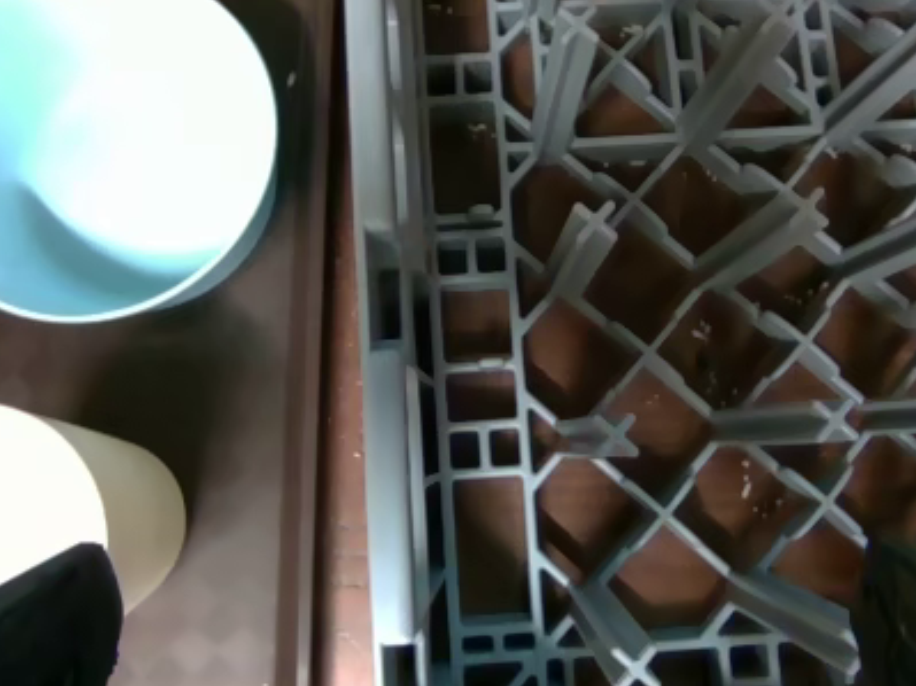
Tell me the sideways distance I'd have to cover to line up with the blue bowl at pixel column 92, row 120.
About 140 mm to the left.

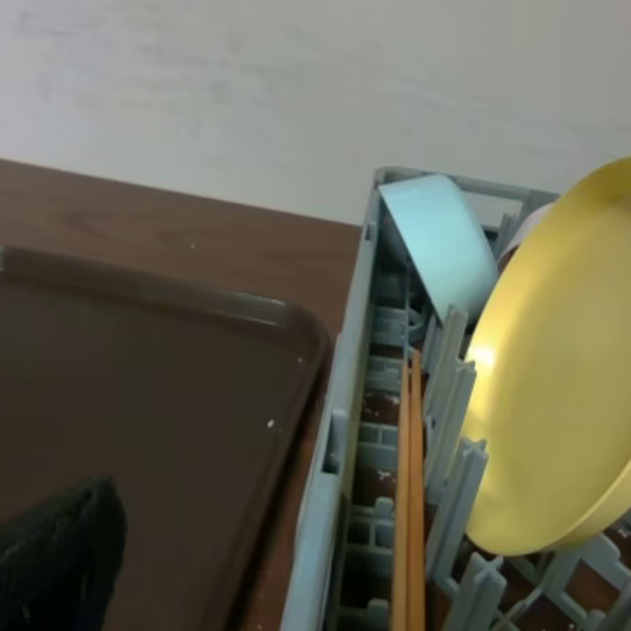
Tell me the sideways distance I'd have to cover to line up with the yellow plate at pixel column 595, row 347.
About 92 mm to the right.

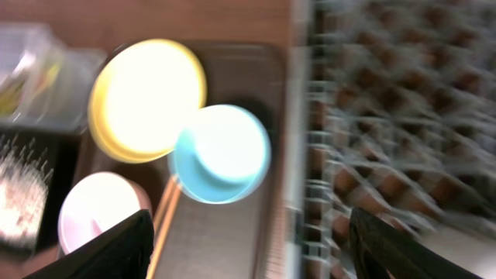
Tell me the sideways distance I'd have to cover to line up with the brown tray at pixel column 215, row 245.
About 40 mm to the left.

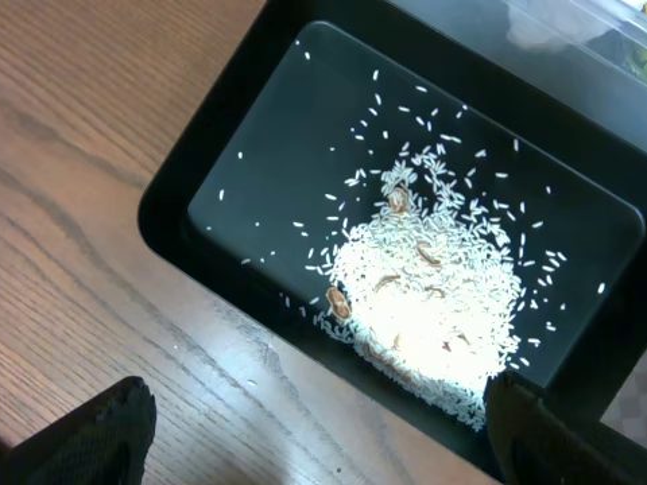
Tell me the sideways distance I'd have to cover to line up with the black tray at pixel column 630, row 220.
About 192 mm to the right.

